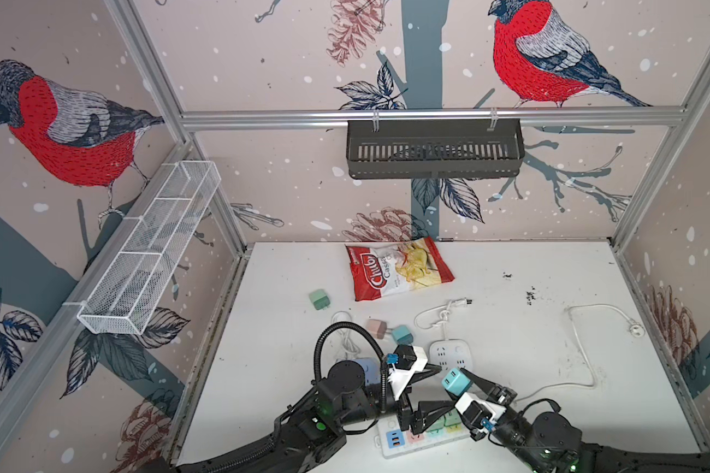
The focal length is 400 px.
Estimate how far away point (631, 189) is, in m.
1.13
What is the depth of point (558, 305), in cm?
108.4
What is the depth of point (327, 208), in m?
1.19
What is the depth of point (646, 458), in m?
0.55
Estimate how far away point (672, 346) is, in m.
1.03
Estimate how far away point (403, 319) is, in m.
1.06
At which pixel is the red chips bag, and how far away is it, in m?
(377, 270), 1.099 m
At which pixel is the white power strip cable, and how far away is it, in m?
(636, 330), 1.005 m
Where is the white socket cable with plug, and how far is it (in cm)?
(428, 318), 105.4 cm
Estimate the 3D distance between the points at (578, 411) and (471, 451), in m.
0.27
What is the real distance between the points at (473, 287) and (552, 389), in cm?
35.0
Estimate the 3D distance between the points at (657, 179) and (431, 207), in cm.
61.3
